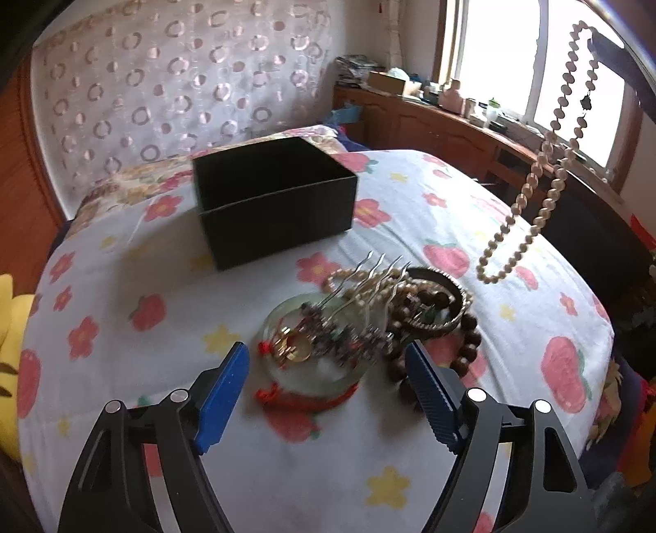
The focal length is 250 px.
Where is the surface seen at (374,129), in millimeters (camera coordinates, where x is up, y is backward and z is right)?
(1110, -1620, 353)

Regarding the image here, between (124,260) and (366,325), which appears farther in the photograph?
(124,260)

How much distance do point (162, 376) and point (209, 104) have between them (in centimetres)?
202.2

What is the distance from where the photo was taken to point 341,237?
22.9 centimetres

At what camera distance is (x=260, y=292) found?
0.600 feet

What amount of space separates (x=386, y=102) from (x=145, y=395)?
1.913 m

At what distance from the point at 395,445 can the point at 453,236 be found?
21.3cm

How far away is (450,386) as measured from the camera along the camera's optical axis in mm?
77

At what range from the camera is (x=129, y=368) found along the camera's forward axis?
0.423ft

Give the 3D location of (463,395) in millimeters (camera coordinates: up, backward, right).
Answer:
(-40, -70, 46)

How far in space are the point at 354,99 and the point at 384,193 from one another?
6.223ft

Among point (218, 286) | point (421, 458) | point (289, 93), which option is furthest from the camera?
point (289, 93)

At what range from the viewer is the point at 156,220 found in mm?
240

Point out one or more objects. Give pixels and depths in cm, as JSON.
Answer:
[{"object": "black box", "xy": [274, 201], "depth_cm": 16.9}]

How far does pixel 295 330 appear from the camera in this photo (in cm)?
14.9

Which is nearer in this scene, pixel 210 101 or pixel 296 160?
pixel 296 160

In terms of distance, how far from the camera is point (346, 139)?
118.4cm

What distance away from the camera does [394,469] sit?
10.6 cm
